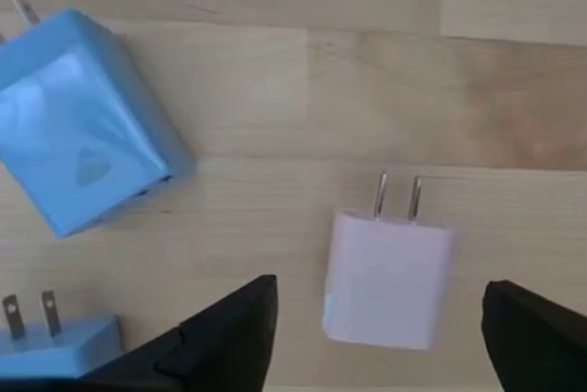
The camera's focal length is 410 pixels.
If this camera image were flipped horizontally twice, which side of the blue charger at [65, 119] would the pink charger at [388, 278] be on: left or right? right
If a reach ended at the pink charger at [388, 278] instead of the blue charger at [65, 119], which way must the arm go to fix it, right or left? left
